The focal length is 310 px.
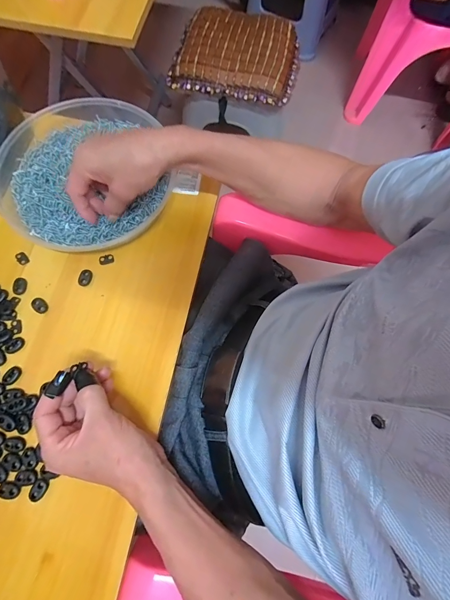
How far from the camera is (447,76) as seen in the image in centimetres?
114.4

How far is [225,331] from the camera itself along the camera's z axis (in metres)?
0.400

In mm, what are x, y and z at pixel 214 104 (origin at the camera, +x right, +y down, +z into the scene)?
(-28, -489, 777)

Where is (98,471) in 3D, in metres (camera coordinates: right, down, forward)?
(-0.109, 0.148, 0.265)

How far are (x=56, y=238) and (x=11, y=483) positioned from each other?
0.276 meters

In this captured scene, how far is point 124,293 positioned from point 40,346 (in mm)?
115

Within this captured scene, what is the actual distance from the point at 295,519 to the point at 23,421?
0.974 ft

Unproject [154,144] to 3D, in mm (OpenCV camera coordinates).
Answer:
(-73, -161, 319)

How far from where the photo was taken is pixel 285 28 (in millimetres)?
773

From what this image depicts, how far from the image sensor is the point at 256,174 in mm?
371

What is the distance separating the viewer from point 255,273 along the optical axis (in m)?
0.423

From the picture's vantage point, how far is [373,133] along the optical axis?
1.175m

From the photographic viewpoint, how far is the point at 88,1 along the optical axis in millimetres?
630

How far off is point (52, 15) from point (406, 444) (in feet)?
3.085

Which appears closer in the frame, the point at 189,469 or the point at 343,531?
the point at 343,531

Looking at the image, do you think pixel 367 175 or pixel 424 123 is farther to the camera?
pixel 424 123

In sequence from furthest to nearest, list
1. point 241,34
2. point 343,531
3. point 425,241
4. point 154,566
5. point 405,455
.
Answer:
point 241,34 > point 154,566 > point 425,241 > point 343,531 > point 405,455

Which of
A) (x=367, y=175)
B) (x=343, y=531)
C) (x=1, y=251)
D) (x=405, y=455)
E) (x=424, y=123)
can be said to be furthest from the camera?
(x=424, y=123)

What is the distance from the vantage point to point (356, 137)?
3.903 ft

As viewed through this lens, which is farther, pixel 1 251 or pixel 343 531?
pixel 1 251

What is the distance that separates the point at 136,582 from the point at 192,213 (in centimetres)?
42.1

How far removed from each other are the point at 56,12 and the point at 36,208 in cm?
54.5

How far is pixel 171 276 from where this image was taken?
1.334 ft
